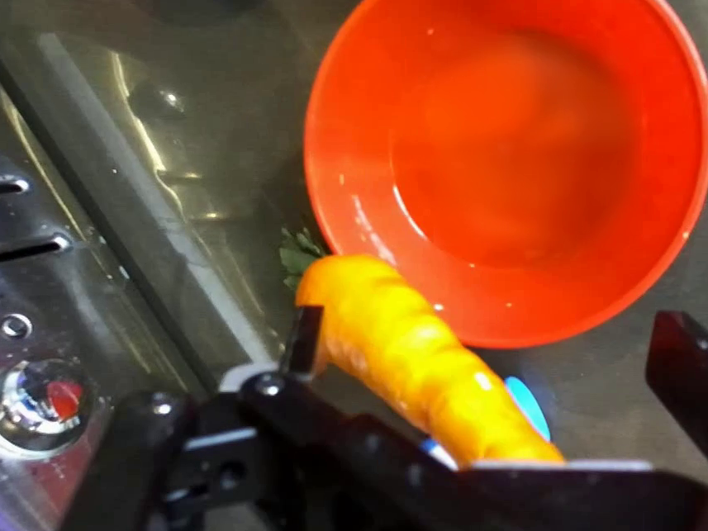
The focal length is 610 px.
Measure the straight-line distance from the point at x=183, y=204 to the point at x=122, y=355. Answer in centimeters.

8.5 cm.

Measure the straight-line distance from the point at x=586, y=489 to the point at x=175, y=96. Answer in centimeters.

28.0 cm.

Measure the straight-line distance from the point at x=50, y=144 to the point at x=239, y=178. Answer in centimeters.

12.2 cm.

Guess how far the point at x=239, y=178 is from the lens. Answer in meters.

0.303 m.

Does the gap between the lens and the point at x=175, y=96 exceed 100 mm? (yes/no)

Yes.

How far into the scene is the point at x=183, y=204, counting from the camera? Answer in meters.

0.321 m.

